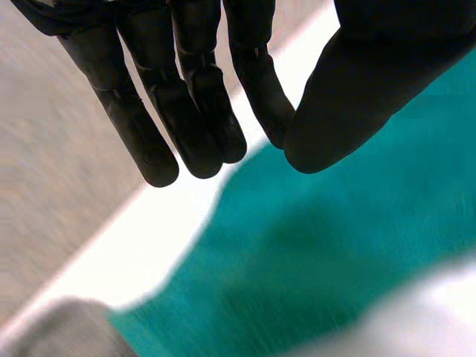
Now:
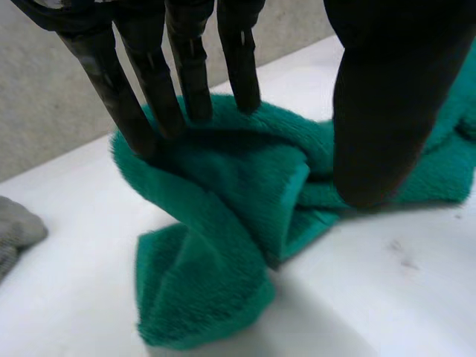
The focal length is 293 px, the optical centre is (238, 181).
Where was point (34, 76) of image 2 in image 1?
[50, 145]
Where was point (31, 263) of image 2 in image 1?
out of view
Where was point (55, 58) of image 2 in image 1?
[66, 117]
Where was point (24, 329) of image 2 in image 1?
out of view
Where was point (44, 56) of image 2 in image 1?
[54, 118]
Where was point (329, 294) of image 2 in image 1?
out of view
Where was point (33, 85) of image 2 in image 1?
[52, 156]
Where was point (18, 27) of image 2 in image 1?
[18, 97]
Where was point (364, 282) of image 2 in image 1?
out of view
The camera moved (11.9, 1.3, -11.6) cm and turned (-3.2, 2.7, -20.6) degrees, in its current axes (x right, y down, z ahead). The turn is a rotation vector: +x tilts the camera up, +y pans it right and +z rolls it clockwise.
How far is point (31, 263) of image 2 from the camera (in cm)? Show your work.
In image 1: out of view, so can't triangulate
Depth: about 30.4 cm
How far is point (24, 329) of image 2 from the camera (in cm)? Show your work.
In image 1: out of view, so can't triangulate
Depth: about 23.0 cm
